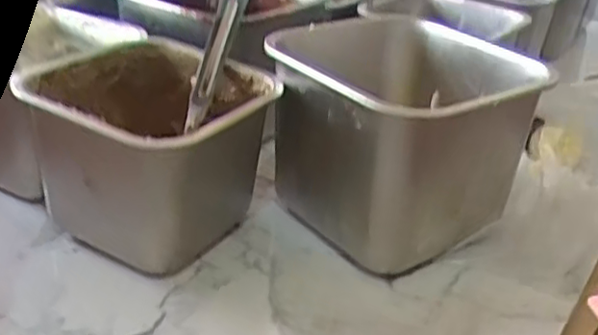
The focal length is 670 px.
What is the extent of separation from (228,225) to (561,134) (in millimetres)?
280

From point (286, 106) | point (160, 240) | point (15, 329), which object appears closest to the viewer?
point (15, 329)

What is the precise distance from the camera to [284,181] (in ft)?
1.42

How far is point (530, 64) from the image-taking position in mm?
408

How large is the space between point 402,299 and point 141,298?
14.1 cm

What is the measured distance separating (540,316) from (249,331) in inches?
6.25

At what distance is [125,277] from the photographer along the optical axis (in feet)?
1.20

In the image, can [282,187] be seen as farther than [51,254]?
Yes

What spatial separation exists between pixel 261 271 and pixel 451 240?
110 mm

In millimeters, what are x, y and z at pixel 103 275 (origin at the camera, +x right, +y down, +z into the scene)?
(-107, 59, 368)

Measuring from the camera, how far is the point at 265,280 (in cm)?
37.6

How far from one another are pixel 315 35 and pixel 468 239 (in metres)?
0.16

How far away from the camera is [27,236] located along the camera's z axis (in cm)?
39.1

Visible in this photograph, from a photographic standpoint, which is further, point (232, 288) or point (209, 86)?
point (209, 86)

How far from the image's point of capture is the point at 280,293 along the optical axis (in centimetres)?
36.7

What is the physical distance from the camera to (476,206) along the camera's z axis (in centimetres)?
38.0

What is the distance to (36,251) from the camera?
0.38 meters

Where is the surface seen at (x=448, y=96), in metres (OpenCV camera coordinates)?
(0.105, -0.050, 0.470)

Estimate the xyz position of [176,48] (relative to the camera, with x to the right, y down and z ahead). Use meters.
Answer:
(-0.077, -0.075, 0.423)

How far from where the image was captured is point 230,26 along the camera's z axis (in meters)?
0.41

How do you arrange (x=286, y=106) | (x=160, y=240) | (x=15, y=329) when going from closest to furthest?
(x=15, y=329) → (x=160, y=240) → (x=286, y=106)

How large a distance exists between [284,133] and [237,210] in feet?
0.18
